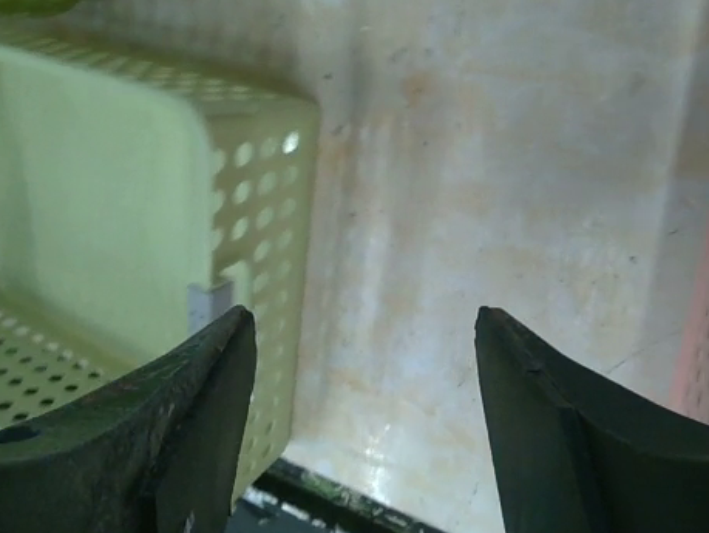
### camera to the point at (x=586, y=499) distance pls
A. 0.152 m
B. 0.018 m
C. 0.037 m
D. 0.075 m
D. 0.075 m

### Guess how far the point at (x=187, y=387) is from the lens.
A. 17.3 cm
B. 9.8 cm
B. 9.8 cm

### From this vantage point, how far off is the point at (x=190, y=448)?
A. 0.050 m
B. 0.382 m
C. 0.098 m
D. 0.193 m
C. 0.098 m

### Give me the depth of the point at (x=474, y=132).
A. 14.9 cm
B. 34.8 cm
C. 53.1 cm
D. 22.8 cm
D. 22.8 cm

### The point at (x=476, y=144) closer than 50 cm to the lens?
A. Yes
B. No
A. Yes

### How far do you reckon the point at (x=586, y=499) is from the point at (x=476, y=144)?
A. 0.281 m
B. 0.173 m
B. 0.173 m

